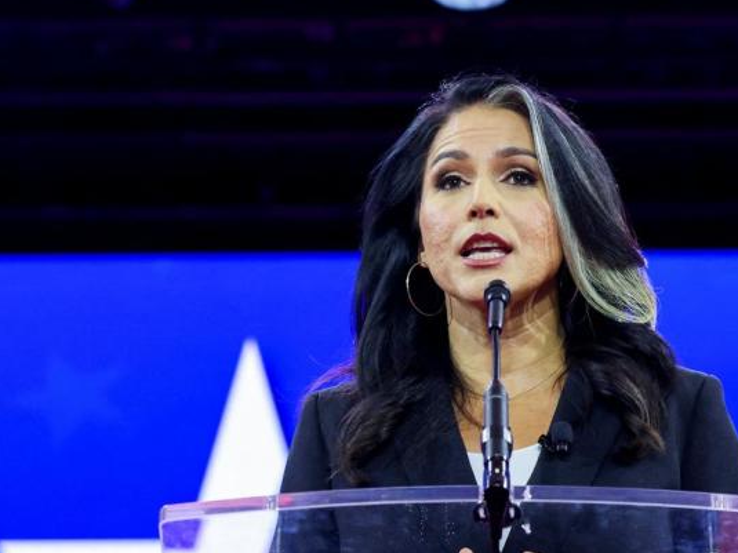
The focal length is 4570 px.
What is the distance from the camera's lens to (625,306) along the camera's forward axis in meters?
4.71

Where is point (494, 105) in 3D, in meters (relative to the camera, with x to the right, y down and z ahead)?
(0.13, -0.18, 4.86)

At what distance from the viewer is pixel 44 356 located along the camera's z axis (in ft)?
34.2

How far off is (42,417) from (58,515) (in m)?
0.30

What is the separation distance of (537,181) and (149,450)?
18.2 ft

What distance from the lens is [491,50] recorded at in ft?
32.6

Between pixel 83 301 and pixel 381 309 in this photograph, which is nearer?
pixel 381 309

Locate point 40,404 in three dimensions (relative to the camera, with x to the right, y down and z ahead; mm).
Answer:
(-742, 290, 10363)

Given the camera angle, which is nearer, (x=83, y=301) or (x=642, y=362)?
(x=642, y=362)

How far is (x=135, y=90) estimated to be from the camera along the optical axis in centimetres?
1023

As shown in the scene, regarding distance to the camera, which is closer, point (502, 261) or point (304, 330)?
point (502, 261)

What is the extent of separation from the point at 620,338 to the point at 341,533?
1.10m

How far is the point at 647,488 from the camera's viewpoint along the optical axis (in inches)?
159

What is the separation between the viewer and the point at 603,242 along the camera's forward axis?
15.4 feet

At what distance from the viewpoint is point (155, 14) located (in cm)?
985

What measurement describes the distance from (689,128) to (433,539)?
6949 millimetres

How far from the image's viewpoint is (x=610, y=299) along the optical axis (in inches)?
184

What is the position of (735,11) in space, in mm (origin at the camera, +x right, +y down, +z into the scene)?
(776, -560, 9662)

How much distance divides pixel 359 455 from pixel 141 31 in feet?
17.9

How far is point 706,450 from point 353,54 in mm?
5470

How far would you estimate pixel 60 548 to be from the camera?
10.1 metres
